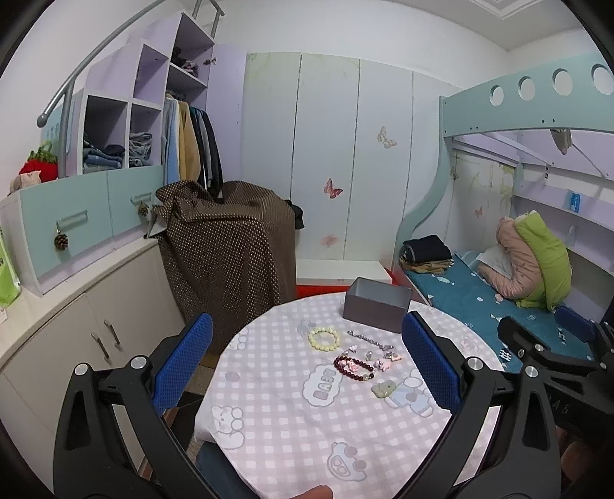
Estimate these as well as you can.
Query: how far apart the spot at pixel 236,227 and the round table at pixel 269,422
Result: Roughly 26.3 inches.
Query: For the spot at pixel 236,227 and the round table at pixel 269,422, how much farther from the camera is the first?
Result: Roughly 21.8 inches.
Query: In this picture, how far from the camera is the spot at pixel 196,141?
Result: Roughly 40.8 inches.
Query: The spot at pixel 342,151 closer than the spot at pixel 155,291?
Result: No.
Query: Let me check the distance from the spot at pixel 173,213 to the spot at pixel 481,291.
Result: Roughly 66.0 inches.
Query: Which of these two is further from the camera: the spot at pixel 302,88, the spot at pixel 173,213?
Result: The spot at pixel 302,88.
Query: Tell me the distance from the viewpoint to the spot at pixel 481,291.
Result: Roughly 44.5 inches.
